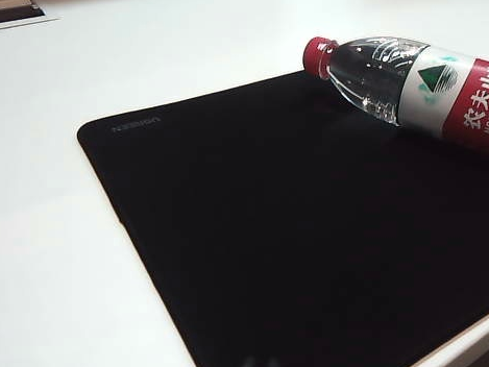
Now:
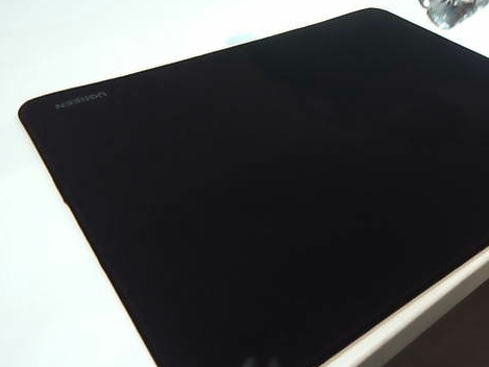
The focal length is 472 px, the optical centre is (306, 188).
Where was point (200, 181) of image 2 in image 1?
[246, 207]
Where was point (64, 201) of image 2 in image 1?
[119, 221]
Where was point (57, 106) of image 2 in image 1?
[114, 130]
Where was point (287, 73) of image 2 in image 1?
[329, 104]
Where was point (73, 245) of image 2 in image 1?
[127, 264]
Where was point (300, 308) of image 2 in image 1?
[340, 337]
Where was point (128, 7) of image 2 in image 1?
[179, 36]
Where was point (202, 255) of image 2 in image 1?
[247, 280]
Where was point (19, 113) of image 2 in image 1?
[77, 134]
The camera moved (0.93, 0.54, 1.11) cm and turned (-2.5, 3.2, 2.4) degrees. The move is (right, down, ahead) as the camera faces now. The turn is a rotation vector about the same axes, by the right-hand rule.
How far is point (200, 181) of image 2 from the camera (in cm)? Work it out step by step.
Same point in image 1: (246, 207)
Lens distortion: small
Without the rotation = (246, 207) rotated by (2.5, -3.2, -2.4) degrees = (219, 190)
Shift in x = 219 - 200 = 19 px
Pixels from centre = 219 - 306 = -87 px
Depth = (focal length × move right - pixels from centre × move ahead) / shift = (472 × 0.93 - (-87) × 1.11) / 19 = (438.96 - (-96.57)) / 19 = 535.53 / 19 = 28.2 cm
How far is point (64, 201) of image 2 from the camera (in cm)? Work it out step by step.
Same point in image 1: (119, 221)
Lens distortion: small
Without the rotation = (119, 221) rotated by (2.5, -3.2, -2.4) degrees = (89, 209)
Shift in x = 89 - 64 = 25 px
Pixels from centre = 89 - 306 = -217 px
Depth = (focal length × move right - pixels from centre × move ahead) / shift = (472 × 0.93 - (-217) × 1.11) / 25 = (438.96 - (-240.87)) / 25 = 679.83 / 25 = 27.2 cm
